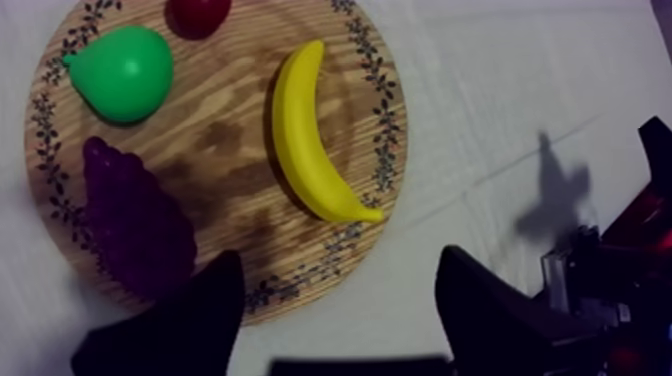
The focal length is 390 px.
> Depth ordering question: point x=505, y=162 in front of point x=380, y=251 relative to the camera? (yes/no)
No
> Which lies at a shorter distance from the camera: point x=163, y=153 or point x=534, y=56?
Point x=163, y=153
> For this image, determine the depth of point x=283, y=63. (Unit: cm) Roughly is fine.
Roughly 32 cm
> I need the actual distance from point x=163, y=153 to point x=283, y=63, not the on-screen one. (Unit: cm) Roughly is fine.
Roughly 13 cm
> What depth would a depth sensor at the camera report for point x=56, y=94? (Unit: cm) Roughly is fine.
Roughly 24 cm
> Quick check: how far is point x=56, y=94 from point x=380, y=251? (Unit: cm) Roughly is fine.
Roughly 31 cm
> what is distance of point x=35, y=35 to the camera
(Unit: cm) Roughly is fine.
Roughly 24 cm
